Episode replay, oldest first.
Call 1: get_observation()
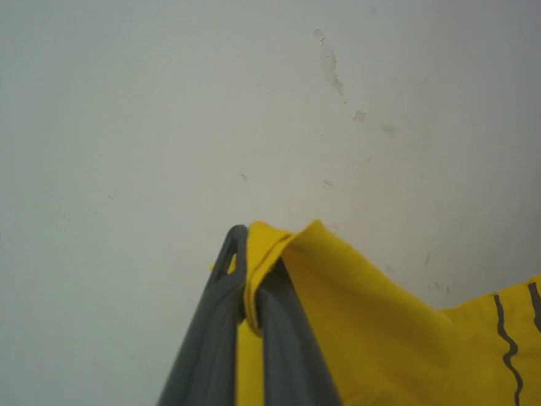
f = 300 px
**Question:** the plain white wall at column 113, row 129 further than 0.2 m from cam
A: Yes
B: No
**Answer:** A

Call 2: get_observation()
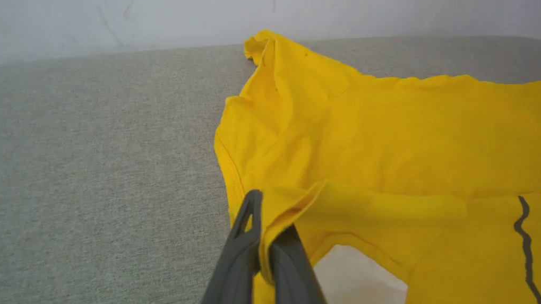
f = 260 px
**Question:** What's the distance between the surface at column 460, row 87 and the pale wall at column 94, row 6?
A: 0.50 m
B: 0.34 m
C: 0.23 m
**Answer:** A

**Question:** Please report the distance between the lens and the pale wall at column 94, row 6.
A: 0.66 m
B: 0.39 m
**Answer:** B

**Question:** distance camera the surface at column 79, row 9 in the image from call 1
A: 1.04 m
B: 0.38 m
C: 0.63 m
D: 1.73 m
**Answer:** B

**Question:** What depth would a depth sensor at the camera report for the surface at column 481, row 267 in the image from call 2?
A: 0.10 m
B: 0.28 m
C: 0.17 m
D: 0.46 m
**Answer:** C

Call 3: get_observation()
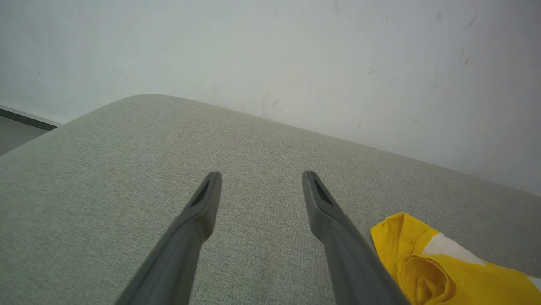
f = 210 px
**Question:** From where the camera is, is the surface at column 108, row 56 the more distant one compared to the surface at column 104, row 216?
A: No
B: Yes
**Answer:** B

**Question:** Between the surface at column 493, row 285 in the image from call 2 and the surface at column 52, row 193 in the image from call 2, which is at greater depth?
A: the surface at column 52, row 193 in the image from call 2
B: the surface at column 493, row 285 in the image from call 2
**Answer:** A

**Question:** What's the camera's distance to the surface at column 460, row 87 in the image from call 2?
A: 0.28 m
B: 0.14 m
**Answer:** A

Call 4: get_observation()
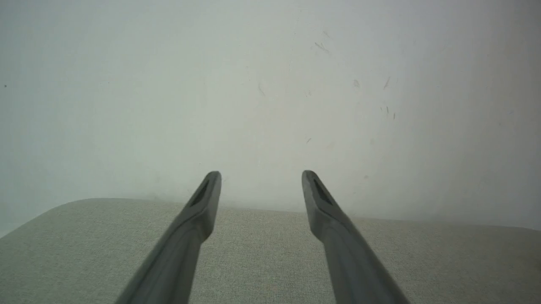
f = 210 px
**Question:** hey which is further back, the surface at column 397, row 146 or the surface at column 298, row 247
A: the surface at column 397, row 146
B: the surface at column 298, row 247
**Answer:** A

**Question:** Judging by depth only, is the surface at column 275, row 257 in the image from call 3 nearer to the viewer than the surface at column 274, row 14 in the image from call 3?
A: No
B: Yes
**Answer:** B

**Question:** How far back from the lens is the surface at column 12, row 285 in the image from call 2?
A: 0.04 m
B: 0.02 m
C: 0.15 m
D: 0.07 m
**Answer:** C

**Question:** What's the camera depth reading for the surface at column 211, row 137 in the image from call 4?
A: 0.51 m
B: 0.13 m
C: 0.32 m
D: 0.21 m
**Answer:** A

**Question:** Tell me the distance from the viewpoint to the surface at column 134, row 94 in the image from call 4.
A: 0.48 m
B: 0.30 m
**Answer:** A

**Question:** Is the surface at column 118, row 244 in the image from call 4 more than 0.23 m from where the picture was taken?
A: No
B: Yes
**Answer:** B

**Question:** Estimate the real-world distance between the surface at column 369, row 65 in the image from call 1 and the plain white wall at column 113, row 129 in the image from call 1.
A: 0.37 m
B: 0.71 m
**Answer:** A

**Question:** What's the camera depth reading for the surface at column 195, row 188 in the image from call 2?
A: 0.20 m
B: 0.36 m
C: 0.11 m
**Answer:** A

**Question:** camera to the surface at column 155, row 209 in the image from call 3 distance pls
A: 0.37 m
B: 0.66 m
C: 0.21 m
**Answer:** C

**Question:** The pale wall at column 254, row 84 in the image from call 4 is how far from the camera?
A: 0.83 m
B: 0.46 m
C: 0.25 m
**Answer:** B

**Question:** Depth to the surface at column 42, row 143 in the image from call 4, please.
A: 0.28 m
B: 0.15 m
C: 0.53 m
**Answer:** C

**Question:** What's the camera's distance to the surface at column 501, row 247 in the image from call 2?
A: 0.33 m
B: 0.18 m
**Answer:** B

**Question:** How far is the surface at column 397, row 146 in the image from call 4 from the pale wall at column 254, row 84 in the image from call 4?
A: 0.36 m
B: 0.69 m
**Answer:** A

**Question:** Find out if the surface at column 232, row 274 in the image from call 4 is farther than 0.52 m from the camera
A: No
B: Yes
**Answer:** A

